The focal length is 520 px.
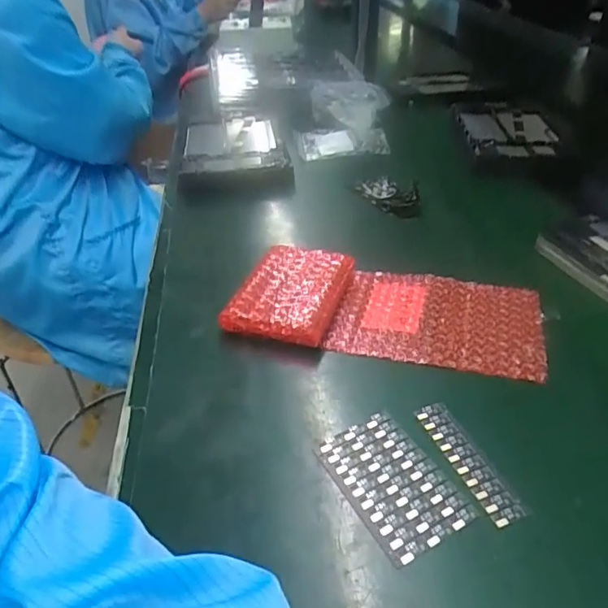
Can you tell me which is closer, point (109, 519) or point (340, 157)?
point (109, 519)

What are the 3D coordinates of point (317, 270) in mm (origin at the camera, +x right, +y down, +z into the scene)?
(13, -33, 507)

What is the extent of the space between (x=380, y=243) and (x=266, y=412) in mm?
387

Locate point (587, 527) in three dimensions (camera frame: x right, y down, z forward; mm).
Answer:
(172, 135, 313)

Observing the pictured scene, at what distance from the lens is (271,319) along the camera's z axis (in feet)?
1.482

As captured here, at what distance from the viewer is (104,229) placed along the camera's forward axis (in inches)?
31.43

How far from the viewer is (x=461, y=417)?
0.385 metres

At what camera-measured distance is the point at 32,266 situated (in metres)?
0.769

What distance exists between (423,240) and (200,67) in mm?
880

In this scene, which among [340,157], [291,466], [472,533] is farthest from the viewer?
[340,157]

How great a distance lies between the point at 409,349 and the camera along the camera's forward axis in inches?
17.41

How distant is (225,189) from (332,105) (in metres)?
0.281

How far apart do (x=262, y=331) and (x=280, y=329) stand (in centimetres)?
1.9

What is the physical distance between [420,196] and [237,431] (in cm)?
41.2

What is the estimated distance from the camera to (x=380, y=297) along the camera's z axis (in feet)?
1.654

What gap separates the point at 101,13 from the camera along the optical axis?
1.228 metres

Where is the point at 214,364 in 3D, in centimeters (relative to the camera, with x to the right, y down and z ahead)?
(-7.8, 5.3, 45.4)

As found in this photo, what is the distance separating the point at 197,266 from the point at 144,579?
38.6 centimetres

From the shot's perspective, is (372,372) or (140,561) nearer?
(140,561)

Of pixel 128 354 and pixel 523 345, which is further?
pixel 128 354

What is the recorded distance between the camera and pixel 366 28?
1065 millimetres

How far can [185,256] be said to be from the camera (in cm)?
60.6

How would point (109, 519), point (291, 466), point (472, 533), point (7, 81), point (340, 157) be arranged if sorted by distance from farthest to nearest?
point (340, 157)
point (7, 81)
point (291, 466)
point (472, 533)
point (109, 519)
